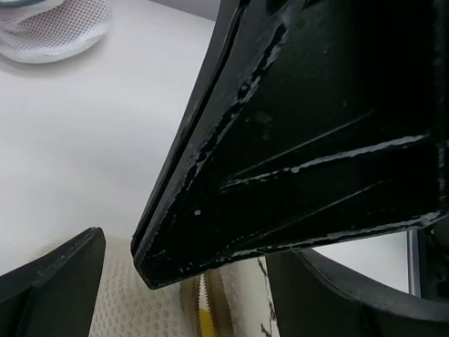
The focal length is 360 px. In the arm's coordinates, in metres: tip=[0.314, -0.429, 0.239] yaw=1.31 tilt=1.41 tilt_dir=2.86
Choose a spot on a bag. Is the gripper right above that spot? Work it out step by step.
Bag: at (36, 16)
Where the gripper would land: (182, 236)
Error right in the image ≈ -0.163 m
Error up in the image ≈ 0.334 m
Image right, in the arm's axes = (cos(yaw), sin(yaw)) = (cos(1.31), sin(1.31)) = (0.258, 0.966)
Image up, in the arm's axes = (-sin(yaw), cos(yaw)) = (-0.966, 0.258)
Move = error right × image right + error up × image up = -0.163 × (0.258, 0.966) + 0.334 × (-0.966, 0.258) = (-0.365, -0.071) m
New position = tip + move = (0.314, -0.429) + (-0.365, -0.071) = (-0.051, -0.500) m
Length of the move = √((-0.365)² + (-0.071)²) = 0.372 m
Lined up (within 0.02 m)? 0.372 ≥ 0.02, so no
